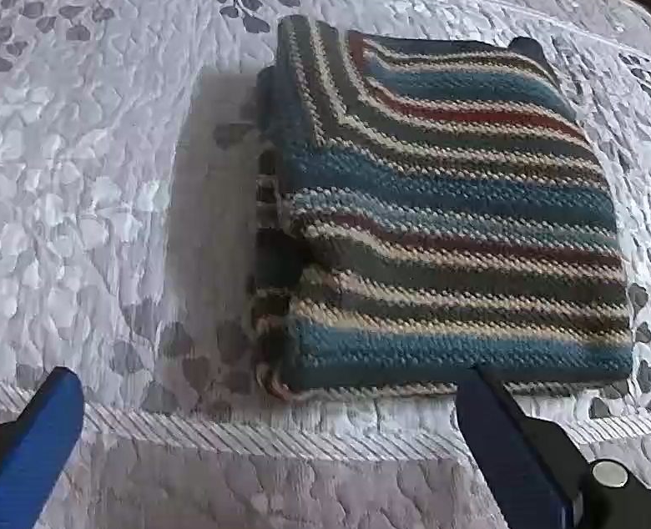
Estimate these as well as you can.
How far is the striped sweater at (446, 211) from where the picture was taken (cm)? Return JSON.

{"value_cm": 30.3}

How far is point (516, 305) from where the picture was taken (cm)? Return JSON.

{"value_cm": 29.9}

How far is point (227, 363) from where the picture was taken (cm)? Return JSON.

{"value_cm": 29.3}

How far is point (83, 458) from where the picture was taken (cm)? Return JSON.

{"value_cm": 24.5}

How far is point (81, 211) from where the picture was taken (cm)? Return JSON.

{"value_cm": 31.2}

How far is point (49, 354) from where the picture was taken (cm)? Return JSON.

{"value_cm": 26.6}

